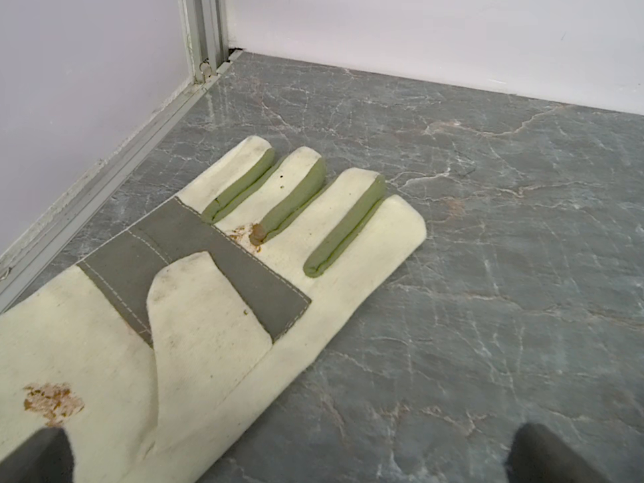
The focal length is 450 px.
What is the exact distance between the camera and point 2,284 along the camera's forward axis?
24.6cm

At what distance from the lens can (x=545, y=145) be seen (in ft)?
1.172

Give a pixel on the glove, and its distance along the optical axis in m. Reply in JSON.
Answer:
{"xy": [189, 325], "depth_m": 0.222}

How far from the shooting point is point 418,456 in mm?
201

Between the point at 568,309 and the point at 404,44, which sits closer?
the point at 568,309

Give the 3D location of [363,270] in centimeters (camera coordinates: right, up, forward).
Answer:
(2.2, -1.4, 25.5)

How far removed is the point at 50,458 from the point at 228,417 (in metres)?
0.115

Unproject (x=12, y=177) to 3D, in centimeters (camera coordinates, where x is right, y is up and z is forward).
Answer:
(-21.3, 4.2, 28.7)

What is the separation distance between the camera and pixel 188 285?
0.237m

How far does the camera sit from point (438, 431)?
0.685ft

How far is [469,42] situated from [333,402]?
1.149 feet

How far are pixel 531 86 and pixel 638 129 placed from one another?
0.094 m

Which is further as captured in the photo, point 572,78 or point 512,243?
point 572,78

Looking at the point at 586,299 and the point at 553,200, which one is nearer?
the point at 586,299

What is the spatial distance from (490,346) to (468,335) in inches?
0.44

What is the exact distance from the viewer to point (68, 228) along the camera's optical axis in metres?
0.269

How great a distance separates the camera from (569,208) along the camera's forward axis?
31.0 centimetres

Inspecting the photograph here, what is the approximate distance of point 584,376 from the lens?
0.758ft
